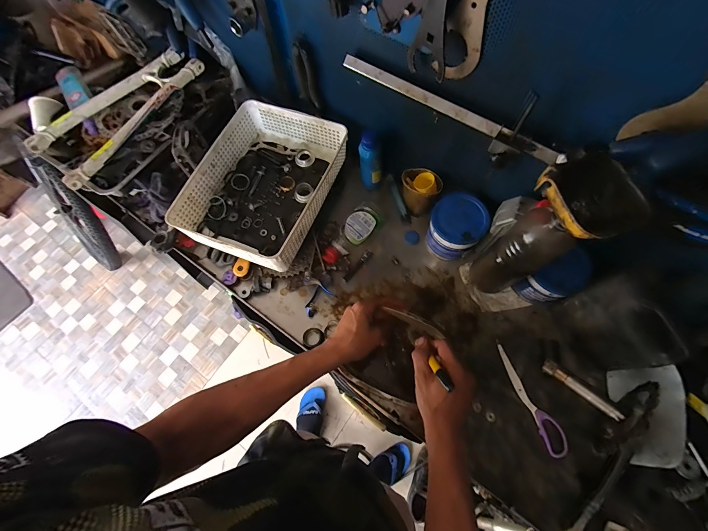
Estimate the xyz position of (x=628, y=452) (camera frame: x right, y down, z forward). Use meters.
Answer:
(0.396, 0.270, 0.450)

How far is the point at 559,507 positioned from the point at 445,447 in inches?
10.11

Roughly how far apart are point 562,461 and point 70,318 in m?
2.012

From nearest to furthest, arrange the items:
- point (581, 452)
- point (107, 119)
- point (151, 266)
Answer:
1. point (581, 452)
2. point (107, 119)
3. point (151, 266)

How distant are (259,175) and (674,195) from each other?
26.56 inches

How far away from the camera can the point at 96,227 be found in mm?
1300

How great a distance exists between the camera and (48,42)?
91.2cm

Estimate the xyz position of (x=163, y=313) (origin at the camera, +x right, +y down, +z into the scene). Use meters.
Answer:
(-0.929, 0.231, 1.517)

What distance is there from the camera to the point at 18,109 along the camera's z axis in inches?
31.60

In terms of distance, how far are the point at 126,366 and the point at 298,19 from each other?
156.7 centimetres

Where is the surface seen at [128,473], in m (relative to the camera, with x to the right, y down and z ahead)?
(-0.209, 0.193, 0.289)

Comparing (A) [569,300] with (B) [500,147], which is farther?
(A) [569,300]

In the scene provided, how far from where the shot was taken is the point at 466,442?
51.9 centimetres

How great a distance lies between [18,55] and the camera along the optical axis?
83.3 cm

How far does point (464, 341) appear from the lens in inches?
23.87

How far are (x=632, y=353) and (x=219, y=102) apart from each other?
3.028ft

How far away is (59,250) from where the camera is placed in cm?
165.0

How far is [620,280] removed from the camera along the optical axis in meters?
0.448

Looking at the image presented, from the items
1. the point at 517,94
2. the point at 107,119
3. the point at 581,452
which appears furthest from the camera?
the point at 107,119

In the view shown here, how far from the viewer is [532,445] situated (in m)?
0.517

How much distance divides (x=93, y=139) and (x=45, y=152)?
0.314 ft

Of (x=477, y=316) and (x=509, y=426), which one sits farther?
(x=477, y=316)
